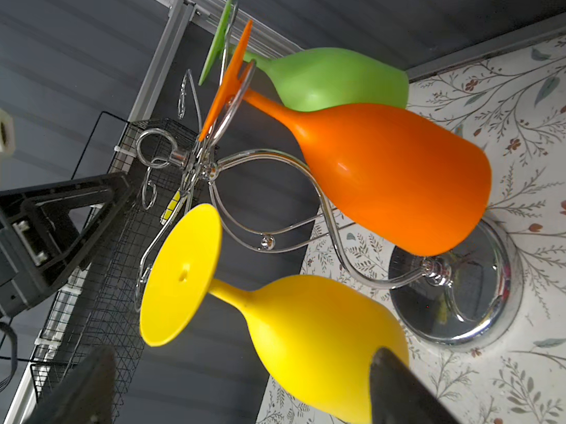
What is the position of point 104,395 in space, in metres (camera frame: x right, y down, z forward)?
(-0.046, 0.043, 0.090)

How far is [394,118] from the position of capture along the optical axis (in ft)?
0.760

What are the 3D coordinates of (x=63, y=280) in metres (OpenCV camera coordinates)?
(-0.134, 0.039, 0.204)

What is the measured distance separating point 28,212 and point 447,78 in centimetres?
53.8

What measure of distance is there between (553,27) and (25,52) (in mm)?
709

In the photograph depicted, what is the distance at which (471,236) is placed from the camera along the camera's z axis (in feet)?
1.321

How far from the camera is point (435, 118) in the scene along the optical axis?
20.39 inches

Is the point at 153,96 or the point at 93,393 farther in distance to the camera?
the point at 153,96

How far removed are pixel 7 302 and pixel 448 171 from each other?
27.8 centimetres

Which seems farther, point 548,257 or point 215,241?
point 548,257

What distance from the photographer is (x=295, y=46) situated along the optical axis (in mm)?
657

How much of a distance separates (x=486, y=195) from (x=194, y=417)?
2.031 ft

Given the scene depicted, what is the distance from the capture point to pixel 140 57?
55.3 centimetres

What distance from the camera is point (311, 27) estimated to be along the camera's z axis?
0.589 meters

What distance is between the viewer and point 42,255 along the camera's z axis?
200 millimetres

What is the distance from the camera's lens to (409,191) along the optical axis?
0.738ft

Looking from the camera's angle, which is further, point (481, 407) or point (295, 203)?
point (295, 203)
